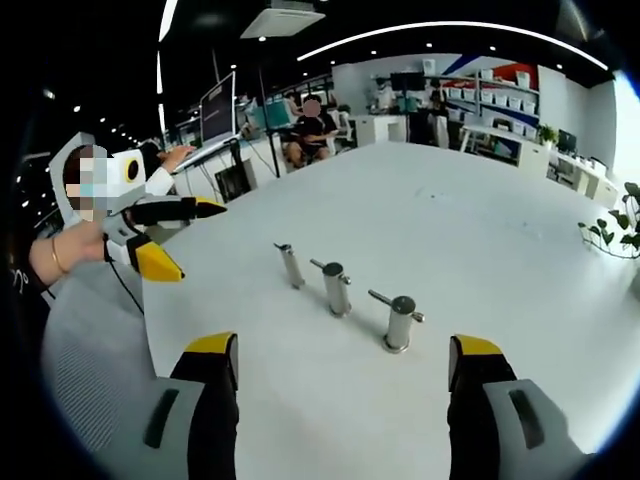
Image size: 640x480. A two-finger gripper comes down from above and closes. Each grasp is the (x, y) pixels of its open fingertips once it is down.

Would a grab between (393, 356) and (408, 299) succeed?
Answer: Yes

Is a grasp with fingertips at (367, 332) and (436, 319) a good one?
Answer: Yes

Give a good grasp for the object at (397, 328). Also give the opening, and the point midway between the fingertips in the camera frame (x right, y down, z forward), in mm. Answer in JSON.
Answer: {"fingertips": [[376, 329], [428, 321]], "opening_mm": 47, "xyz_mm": [60, 70, 165]}

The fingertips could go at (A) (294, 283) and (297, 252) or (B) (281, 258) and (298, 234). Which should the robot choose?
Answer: A

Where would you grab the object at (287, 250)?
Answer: [[280, 282], [299, 254]]

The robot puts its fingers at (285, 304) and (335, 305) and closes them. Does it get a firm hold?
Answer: No

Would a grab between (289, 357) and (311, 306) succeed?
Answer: No

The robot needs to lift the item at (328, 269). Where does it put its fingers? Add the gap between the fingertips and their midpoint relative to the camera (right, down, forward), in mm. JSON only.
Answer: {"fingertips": [[330, 316], [344, 269]], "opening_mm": 62, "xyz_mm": [6, 47, 208]}

